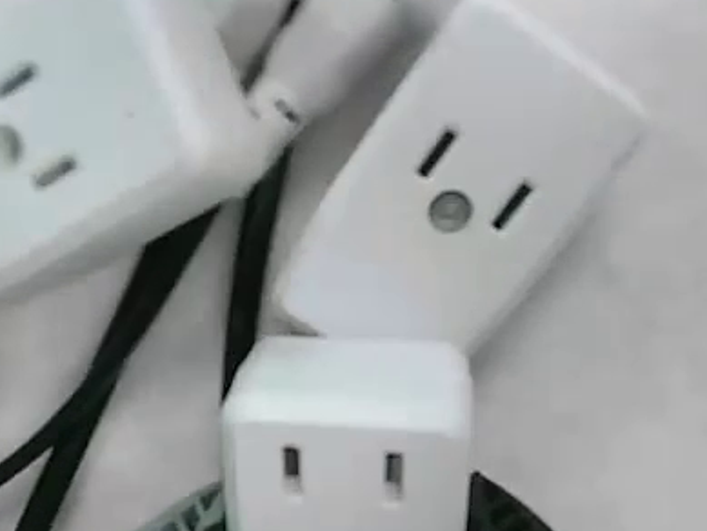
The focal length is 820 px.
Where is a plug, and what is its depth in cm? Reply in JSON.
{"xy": [491, 150], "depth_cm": 10.2}
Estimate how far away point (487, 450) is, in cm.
12.2
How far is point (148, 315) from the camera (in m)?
0.12
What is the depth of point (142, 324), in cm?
11.8
